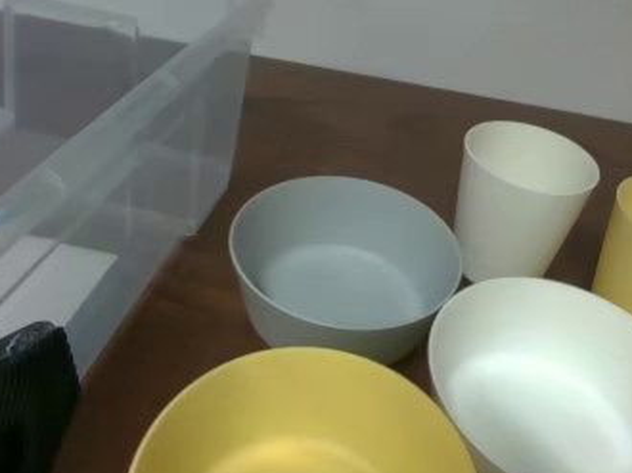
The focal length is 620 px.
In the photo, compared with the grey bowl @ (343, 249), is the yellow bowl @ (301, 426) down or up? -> down
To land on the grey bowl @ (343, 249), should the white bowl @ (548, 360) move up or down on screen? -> up
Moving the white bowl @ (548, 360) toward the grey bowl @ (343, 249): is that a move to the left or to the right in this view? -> left
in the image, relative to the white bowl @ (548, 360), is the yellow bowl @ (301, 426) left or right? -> left
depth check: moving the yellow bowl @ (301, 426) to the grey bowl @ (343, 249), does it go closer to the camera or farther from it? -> farther
